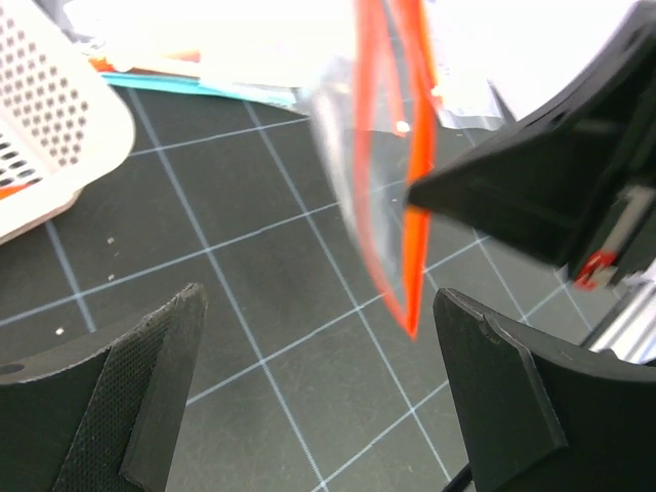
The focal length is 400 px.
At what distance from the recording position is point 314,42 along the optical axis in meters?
0.514

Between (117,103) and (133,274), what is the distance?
132mm

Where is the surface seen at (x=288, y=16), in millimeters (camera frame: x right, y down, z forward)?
(-52, -295, 509)

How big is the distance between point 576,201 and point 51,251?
33.9 cm

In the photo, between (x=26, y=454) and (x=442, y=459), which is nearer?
(x=26, y=454)

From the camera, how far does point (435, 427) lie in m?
0.380

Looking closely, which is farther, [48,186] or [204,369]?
[204,369]

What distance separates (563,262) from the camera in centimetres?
17.1

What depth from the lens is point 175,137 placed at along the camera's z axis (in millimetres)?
381

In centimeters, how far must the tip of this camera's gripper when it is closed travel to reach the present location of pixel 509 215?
9.7

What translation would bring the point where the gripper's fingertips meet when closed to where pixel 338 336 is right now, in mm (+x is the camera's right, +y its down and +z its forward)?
(12, 64, 225)

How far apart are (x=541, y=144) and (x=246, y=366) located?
26.7 centimetres

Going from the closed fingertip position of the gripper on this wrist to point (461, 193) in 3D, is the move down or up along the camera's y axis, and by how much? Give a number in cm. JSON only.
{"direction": "up", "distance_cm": 4.4}

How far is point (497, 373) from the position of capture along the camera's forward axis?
0.097 meters

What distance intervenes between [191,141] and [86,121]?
12.6cm

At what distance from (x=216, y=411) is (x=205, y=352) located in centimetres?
4.6

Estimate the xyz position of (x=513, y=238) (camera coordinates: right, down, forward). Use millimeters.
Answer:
(85, -5, 185)

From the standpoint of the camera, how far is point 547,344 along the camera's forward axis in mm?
89

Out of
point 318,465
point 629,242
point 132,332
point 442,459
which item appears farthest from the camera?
point 442,459

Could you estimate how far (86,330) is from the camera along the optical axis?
29.0 centimetres

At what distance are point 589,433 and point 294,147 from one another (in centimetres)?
40.8

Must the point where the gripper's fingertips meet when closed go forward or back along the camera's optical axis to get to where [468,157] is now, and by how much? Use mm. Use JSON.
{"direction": "forward", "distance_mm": 35}

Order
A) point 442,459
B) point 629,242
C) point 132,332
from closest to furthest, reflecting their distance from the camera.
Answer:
point 132,332
point 629,242
point 442,459

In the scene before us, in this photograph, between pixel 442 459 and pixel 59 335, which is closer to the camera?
pixel 59 335

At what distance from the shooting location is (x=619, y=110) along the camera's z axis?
137 millimetres

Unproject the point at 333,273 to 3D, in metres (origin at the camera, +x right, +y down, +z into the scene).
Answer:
(0.005, 0.025, 0.398)

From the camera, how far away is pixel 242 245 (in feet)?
1.209
